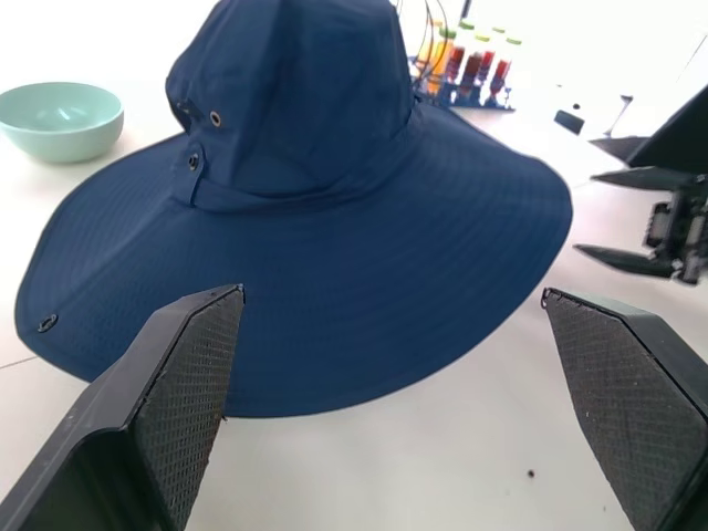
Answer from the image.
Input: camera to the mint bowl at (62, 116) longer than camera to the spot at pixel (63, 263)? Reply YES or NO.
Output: YES.
